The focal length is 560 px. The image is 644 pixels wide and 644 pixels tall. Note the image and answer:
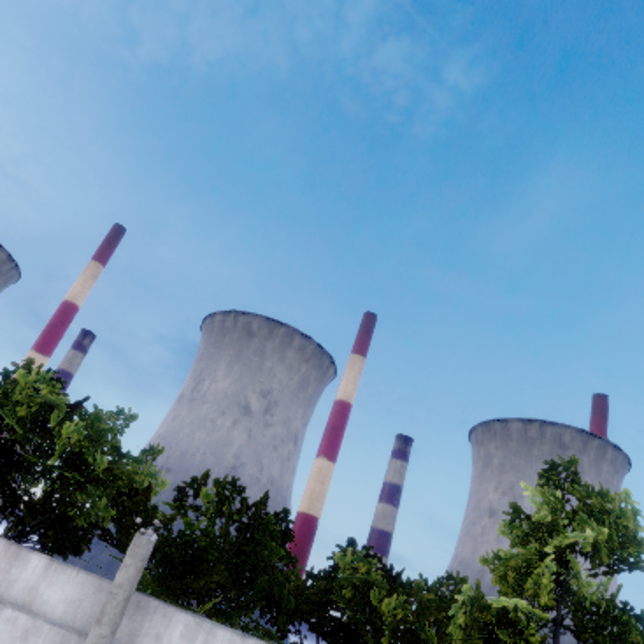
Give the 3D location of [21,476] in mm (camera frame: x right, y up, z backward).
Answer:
(-9466, -4909, -17236)

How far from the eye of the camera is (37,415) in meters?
16.7

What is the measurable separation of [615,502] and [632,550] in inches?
60.7

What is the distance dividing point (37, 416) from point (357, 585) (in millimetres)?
10538

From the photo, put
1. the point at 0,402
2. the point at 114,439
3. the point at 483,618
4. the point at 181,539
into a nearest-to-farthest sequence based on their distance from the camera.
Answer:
the point at 181,539
the point at 483,618
the point at 0,402
the point at 114,439

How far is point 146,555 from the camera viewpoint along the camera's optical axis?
9922 millimetres

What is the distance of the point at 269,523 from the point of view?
51.7ft

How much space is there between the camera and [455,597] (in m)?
14.4

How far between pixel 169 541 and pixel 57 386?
641 centimetres

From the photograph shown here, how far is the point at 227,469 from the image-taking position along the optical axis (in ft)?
249

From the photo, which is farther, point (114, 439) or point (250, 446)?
point (250, 446)

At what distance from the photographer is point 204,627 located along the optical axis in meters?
10.4

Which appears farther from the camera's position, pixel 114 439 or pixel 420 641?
pixel 114 439

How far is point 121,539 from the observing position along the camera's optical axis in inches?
612

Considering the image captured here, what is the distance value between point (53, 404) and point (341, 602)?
927 cm

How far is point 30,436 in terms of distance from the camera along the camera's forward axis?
15.6 meters

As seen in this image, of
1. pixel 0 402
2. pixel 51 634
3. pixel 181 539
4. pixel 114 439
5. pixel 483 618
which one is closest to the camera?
pixel 51 634

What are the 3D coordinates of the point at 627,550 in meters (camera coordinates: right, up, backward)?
(7.67, -5.83, -14.79)

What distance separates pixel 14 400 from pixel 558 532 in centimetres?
1505

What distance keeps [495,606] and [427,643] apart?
6.89 ft

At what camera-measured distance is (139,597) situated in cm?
1048

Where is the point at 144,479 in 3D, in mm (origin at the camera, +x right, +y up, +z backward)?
(-5922, -5284, -18370)
